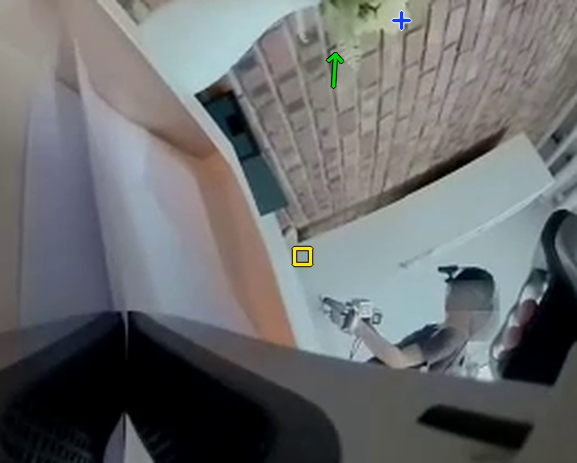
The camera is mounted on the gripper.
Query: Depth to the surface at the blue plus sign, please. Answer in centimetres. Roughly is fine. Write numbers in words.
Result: Thirty-four centimetres.
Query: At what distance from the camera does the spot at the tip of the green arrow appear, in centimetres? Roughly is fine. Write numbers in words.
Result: Sixty-five centimetres.
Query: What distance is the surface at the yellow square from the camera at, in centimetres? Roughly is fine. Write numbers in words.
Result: One hundred sixty-eight centimetres.
